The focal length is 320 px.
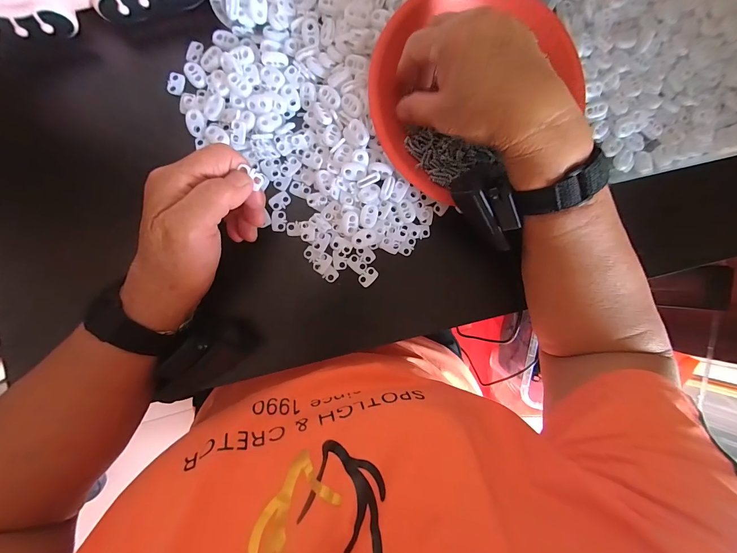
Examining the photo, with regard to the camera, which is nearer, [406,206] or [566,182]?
[566,182]

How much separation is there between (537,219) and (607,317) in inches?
3.61

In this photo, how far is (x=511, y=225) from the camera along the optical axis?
0.822ft

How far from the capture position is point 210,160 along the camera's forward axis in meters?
0.201

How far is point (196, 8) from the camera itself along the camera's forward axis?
0.273 metres

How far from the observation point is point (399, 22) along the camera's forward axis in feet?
0.882

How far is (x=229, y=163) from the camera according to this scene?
208 mm

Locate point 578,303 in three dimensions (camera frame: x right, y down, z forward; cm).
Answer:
(16.8, 2.1, 25.5)

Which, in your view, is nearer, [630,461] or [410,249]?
[630,461]

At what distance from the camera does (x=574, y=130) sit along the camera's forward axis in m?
0.205

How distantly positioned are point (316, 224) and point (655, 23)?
39.9cm

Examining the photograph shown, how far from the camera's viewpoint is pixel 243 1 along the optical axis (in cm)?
26.5

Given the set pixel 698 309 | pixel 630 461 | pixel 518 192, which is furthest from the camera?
pixel 698 309

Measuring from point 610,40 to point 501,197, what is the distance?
23.8cm

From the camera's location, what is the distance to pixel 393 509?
176 millimetres

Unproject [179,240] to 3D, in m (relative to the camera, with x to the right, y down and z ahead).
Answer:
(-0.109, -0.021, 0.184)

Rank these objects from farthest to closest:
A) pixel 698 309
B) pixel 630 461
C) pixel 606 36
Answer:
pixel 698 309, pixel 606 36, pixel 630 461

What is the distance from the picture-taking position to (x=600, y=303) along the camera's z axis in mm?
243

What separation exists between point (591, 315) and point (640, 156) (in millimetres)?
203

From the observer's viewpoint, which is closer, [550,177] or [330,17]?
[550,177]

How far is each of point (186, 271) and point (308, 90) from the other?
0.194 m

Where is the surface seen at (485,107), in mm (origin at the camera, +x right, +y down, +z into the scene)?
(78, -112, 212)

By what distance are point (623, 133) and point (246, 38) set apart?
37.2cm
